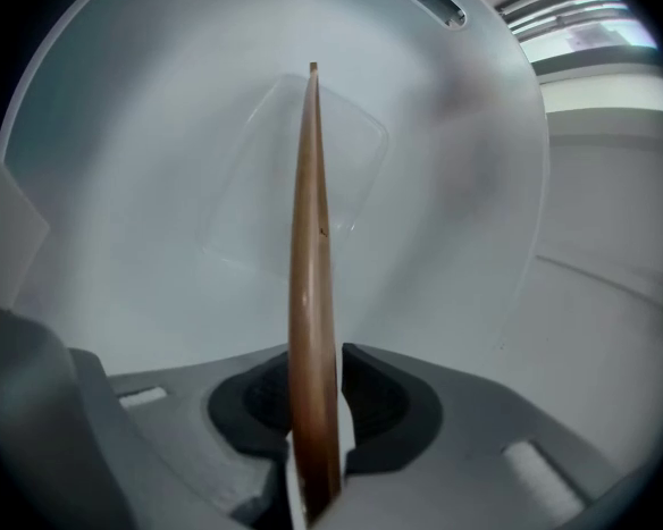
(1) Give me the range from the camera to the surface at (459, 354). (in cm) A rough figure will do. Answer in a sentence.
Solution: Looking through the camera, the surface at (459, 354) is about 26 cm away.
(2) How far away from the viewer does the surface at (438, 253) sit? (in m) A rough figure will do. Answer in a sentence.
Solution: In this image, the depth of the surface at (438, 253) is roughly 0.30 m.
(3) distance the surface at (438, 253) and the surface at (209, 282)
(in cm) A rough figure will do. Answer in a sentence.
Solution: The estimated distance from the surface at (209, 282) to the surface at (438, 253) is 41 cm.
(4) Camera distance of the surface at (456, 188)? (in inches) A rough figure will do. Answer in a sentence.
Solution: Looking through the camera, the surface at (456, 188) is about 11 in away.
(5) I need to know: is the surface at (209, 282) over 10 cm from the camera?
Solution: Yes
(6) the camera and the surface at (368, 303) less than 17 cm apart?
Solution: No
